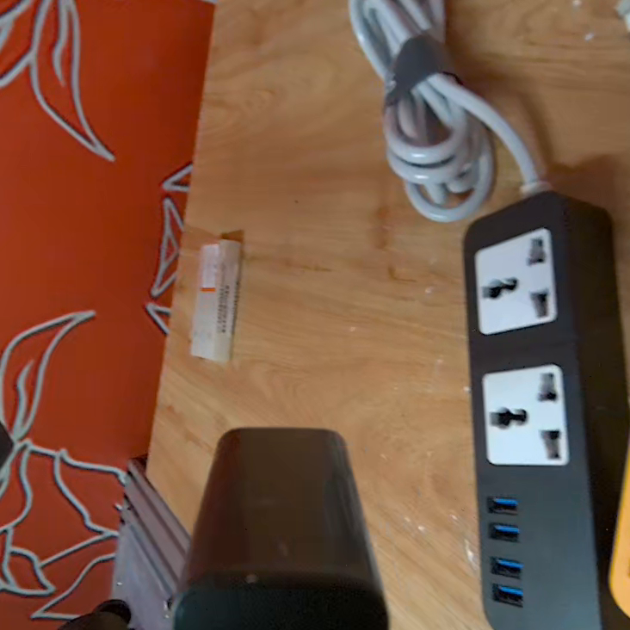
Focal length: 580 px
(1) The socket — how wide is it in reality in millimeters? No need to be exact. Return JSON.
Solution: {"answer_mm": 32}
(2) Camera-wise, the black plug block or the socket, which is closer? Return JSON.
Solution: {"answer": "black plug block"}
